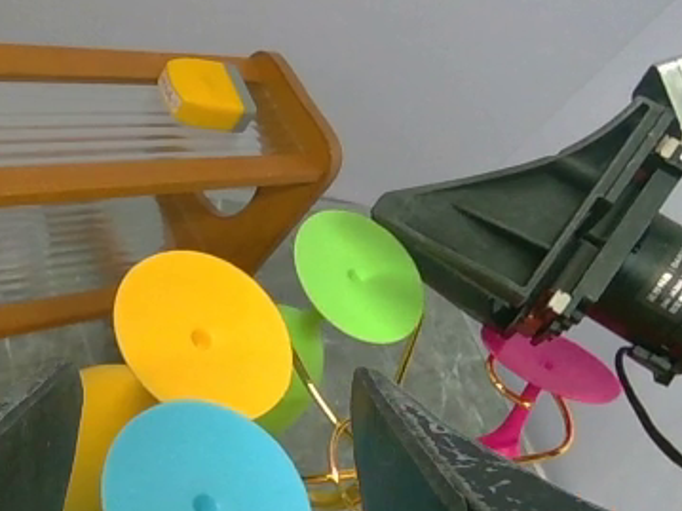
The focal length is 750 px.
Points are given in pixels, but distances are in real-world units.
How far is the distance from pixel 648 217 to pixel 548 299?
0.053m

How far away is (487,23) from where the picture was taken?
0.829m

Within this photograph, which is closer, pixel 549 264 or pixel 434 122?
pixel 549 264

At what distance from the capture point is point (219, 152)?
0.440 m

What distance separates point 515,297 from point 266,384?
0.112 m

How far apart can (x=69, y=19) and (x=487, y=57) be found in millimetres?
464

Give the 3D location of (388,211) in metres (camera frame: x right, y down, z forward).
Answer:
(0.021, -0.019, 0.343)

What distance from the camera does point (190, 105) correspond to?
43.0 centimetres

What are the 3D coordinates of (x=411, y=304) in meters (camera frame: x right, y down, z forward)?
(0.034, 0.025, 0.377)

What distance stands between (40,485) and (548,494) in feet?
0.269

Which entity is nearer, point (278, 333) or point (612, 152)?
point (278, 333)

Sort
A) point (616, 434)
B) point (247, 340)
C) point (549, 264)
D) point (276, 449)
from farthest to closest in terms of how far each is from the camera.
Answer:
point (616, 434) → point (549, 264) → point (247, 340) → point (276, 449)

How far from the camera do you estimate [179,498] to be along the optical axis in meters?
0.229

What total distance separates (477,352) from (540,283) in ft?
2.223

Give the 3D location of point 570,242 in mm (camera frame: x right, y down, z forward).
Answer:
(95, -5, 324)

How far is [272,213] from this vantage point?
1.722ft

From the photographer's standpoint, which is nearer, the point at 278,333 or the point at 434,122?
the point at 278,333

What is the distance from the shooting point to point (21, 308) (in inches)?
17.74

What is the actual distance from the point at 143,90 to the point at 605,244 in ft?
0.880

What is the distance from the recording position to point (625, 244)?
32.7cm

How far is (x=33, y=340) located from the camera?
616 millimetres

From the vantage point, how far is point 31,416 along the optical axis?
0.115 meters

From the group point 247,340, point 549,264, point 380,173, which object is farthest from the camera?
point 380,173
